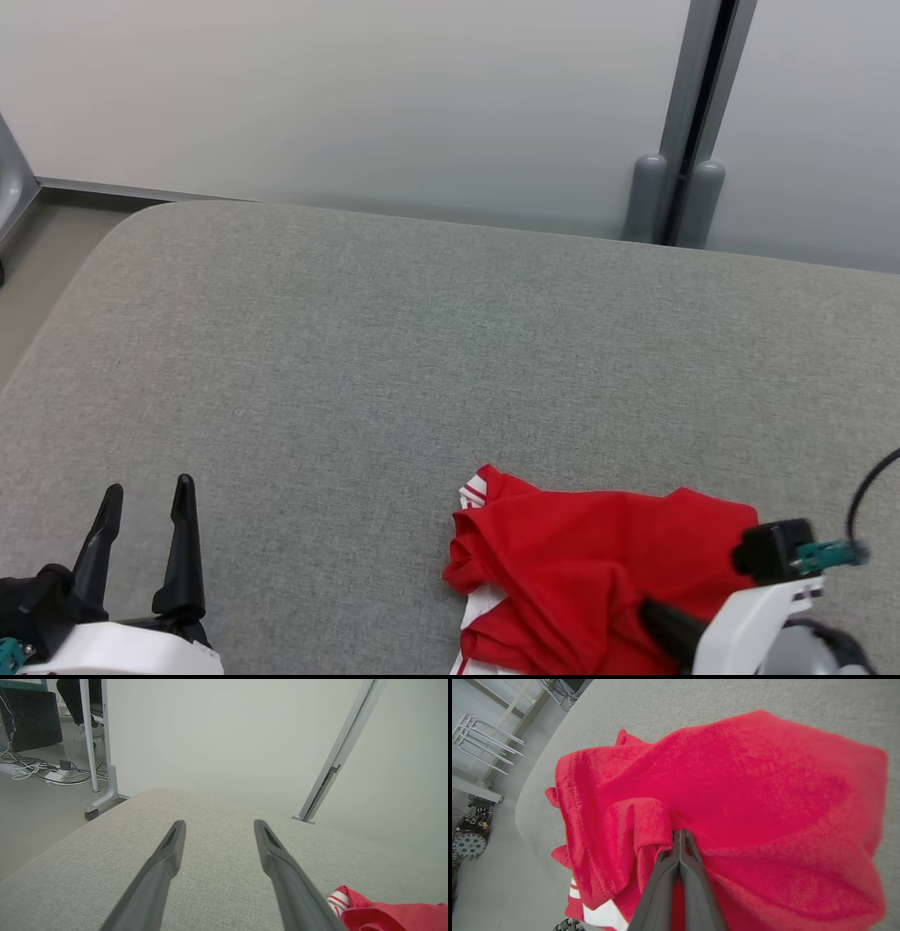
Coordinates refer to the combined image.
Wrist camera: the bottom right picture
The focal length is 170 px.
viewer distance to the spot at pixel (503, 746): 1766 mm
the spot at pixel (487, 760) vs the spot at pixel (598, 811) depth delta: 1659 mm
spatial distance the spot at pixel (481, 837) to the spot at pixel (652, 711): 2313 mm
